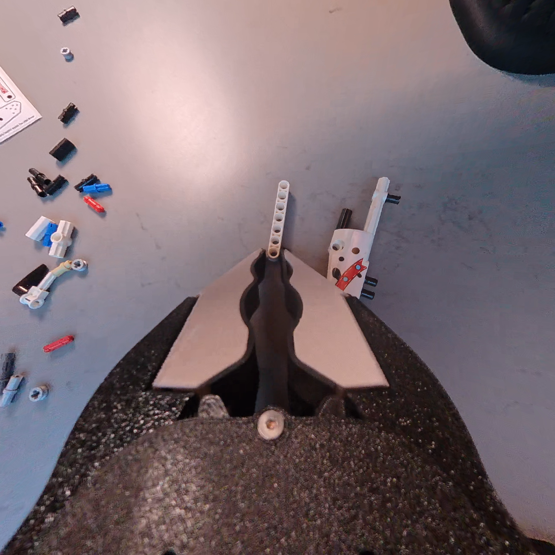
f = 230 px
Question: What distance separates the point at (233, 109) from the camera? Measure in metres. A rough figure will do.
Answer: 0.18

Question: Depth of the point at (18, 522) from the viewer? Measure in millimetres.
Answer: 122

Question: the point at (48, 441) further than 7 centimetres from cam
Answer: Yes

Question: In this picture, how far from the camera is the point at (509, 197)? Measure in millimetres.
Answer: 162

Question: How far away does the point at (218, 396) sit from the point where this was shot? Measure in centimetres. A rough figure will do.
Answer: 6

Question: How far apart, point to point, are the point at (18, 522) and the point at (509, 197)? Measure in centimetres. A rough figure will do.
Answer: 35

